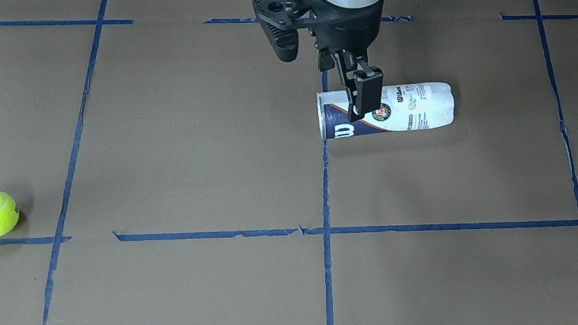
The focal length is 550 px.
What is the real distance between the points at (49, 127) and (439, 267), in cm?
65.9
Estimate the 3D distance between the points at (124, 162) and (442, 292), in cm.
53.4
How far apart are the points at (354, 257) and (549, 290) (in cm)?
29.5
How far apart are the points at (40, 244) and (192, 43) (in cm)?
40.6
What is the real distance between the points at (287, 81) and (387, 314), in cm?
42.3
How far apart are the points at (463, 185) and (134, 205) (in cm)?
51.3
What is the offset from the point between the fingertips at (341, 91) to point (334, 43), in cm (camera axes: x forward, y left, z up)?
-12.5, 0.2, 3.5
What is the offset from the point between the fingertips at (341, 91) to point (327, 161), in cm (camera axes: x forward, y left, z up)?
15.7, 2.8, -9.1
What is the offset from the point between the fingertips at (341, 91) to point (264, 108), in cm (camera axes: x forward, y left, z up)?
19.3, 13.7, -0.2
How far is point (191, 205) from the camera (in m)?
0.84
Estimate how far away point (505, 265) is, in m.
0.82
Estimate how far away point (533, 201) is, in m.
0.87
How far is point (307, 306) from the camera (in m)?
0.79
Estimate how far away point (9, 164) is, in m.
0.85
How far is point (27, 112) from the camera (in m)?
0.89
